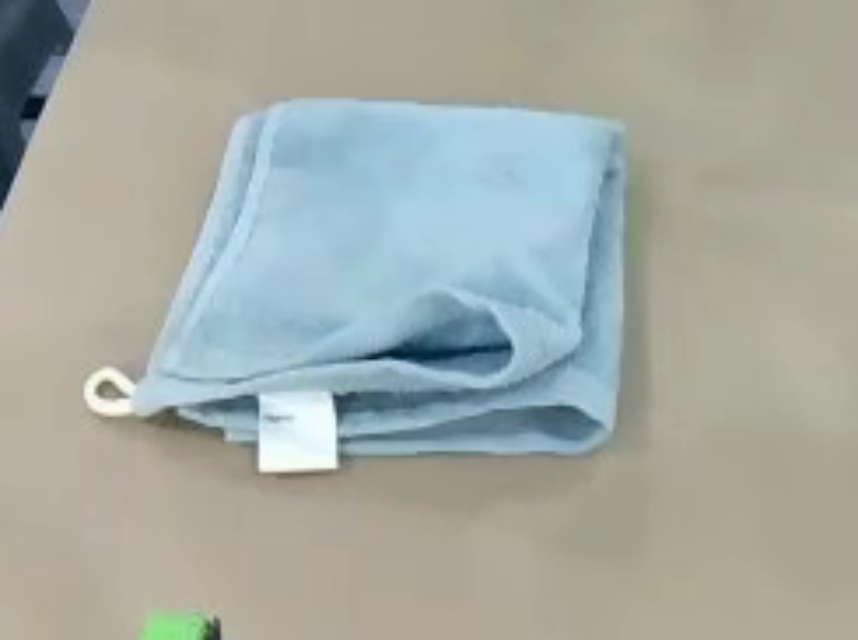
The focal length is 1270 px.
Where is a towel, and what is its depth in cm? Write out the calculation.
Location: (411, 264)
Edge pixels: (191, 266), (621, 292)
Size in the image = sqrt((621 - 191)^2 + (292 - 266)^2) = 431 px
Real size: about 19.0 cm
Distance from the camera = focal length * real size / size in the image = 1270 * 19.0 / 431 = 56.0 cm
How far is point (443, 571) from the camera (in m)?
0.47
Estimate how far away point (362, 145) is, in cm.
58.0
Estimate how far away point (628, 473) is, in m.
0.49
